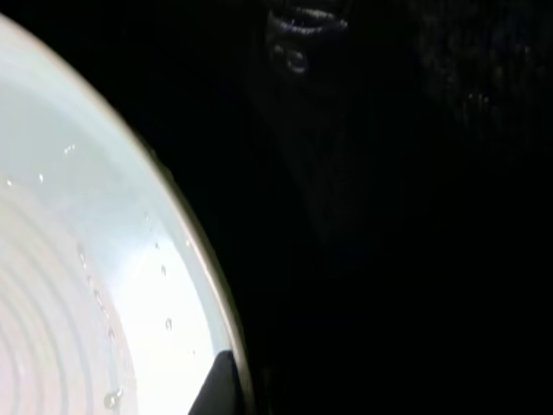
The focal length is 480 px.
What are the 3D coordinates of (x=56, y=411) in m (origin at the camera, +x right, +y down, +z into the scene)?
(-0.053, 0.049, 0.110)

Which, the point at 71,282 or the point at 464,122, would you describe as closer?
the point at 464,122

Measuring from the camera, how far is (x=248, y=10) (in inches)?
3.41

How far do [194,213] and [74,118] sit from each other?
1.28 inches

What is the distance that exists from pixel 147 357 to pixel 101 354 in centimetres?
1.2

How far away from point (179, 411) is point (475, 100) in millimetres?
84

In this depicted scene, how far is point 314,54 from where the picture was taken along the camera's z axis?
8.5 centimetres

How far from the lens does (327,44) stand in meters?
0.08

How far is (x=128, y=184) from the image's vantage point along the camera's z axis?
0.313 feet

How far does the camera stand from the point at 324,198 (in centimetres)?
8.8

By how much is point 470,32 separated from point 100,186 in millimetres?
74

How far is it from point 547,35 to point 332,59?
3.3 centimetres

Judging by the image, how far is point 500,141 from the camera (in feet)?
0.26

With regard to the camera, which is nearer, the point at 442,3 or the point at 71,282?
the point at 442,3

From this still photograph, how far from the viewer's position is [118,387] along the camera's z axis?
105 mm

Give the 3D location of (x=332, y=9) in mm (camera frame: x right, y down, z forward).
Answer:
(9, -34, 83)

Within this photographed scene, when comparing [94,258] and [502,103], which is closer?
[502,103]

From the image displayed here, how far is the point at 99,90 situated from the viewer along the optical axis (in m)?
0.09

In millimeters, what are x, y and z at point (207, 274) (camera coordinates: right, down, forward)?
(-14, 13, 94)

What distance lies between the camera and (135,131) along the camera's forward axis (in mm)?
94

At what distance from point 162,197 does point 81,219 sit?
0.067ft
